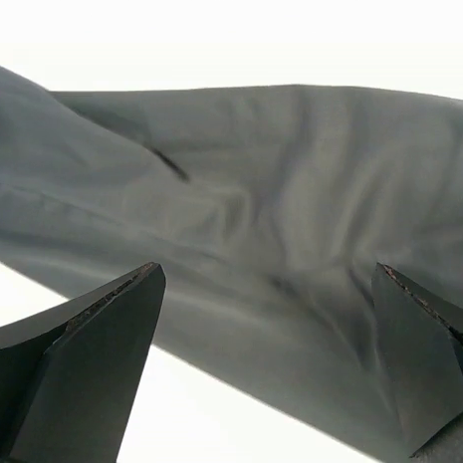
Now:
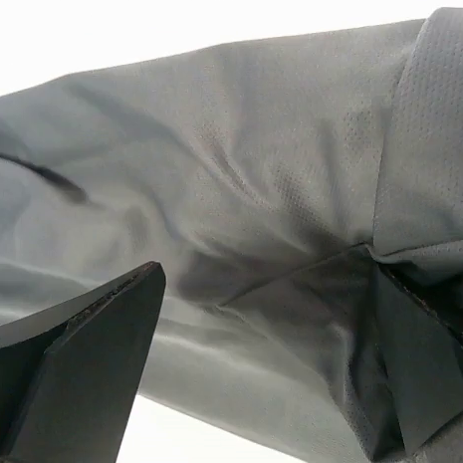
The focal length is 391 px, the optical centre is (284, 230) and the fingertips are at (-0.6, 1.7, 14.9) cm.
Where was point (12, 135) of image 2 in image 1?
[141, 121]
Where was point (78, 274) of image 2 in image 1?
[171, 235]
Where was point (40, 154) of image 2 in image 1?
[159, 140]
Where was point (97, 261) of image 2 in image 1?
[191, 228]
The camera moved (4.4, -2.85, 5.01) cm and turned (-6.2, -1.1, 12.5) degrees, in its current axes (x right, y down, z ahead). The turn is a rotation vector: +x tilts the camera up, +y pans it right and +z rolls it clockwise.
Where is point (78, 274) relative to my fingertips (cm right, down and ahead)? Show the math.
Match in image 1: (171, 235)
Lens distortion: small
Without the rotation = (171, 235) rotated by (6.2, 1.1, -12.5) degrees = (178, 216)
Shift in x = 178 - 78 = 100 px
Pixels from centre = 178 - 284 = -106 px
Depth = (focal length * move right - pixels from centre * move ahead) / shift = (391 * 4.4 - (-106) * 5.01) / 100 = (1720.4 - (-531.06)) / 100 = 2251.46 / 100 = 22.5 cm
Right of the camera ≈ -12.0 cm
Down from the camera ≈ 2.6 cm
Offset = (right, down, depth) - fingertips = (-12.0, 2.6, 22.5) - (-0.6, 1.7, 14.9) = (-11.4, 0.9, 7.6) cm
Between the fingers? no
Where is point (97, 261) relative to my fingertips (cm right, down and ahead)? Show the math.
Match in image 1: (191, 228)
Lens distortion: small
Without the rotation = (191, 228) rotated by (6.2, 1.1, -12.5) degrees = (196, 205)
Shift in x = 196 - 97 = 99 px
Pixels from centre = 196 - 284 = -88 px
Depth = (focal length * move right - pixels from centre * move ahead) / shift = (391 * 4.4 - (-88) * 5.01) / 99 = (1720.4 - (-440.88)) / 99 = 2161.28 / 99 = 21.8 cm
Right of the camera = (x - centre x) * depth / focal length = (97 - 284) * 21.8 / 391 = -10.4 cm
Down from the camera = (y - centre y) * depth / focal length = (261 - 230) * 21.8 / 391 = 1.7 cm
Offset = (right, down, depth) - fingertips = (-10.4, 1.7, 21.8) - (-0.6, 1.7, 14.9) = (-9.8, 0.0, 6.9) cm
Between the fingers? no
